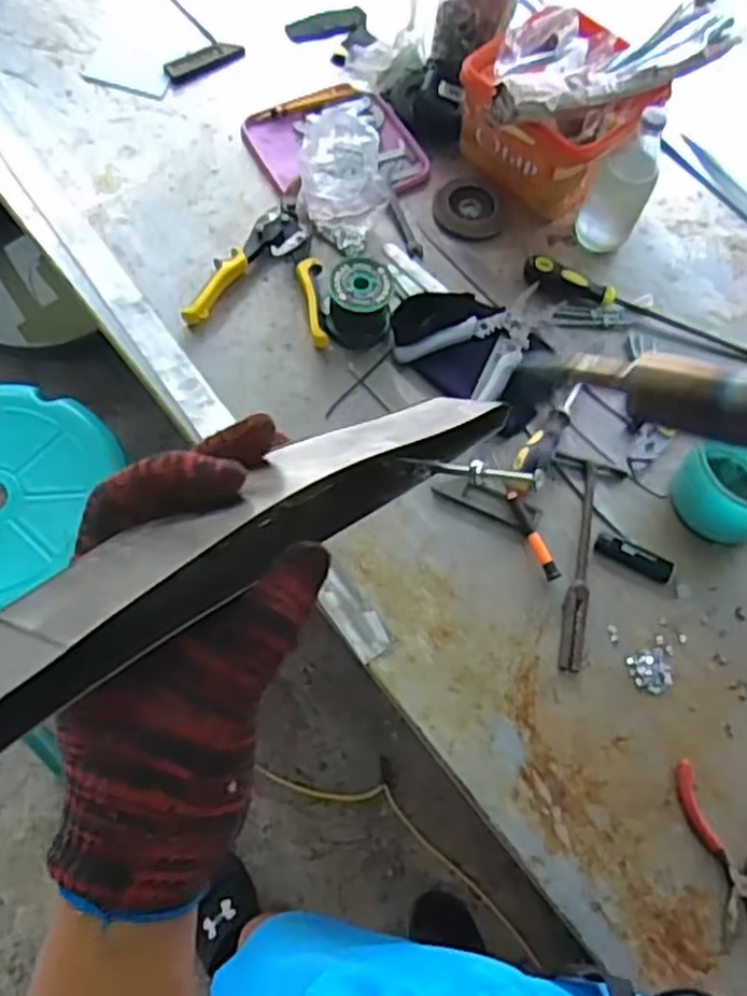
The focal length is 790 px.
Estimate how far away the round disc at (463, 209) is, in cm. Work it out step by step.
Opposite edges: (432, 209), (502, 209)
True span ≈ 8.6 cm
Span in the image = 502 - 432 = 70 px
Distance = focal length × true span / span in the image = 790 × 8.6 / 70 = 97.1 cm
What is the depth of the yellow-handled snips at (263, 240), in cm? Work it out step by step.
Opposite edges: (180, 315), (324, 316)
True span ≈ 16.2 cm
Span in the image = √((324 - 180)² + (316 - 315)²) = 144 px
Distance = focal length × true span / span in the image = 790 × 16.2 / 144 = 88.9 cm
